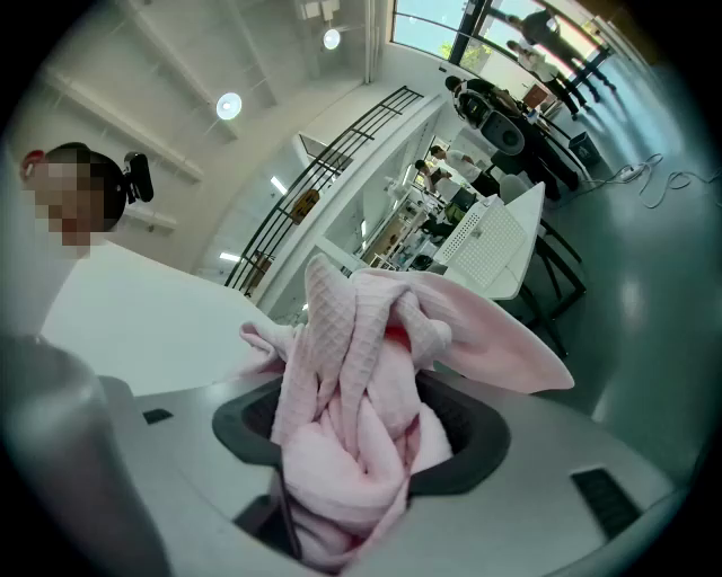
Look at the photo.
Which is farther out, point [302, 259] or point [302, 162]? Answer: point [302, 162]
Which object has the greater depth, point [340, 166] or the basket seen at [496, 237]? Answer: point [340, 166]
I'd like the distance from the camera to point [472, 222]. Answer in centimeters. A rough figure will do. Don't use digits. Answer: seventy-nine centimetres
What is the distance between the camera and point [329, 209]? Answer in centimeters. A rough figure will do. Don't use digits. Answer: three hundred twenty-three centimetres
From the camera's viewpoint, is point [299, 218] closer in than point [442, 136]? (yes/no) Answer: yes
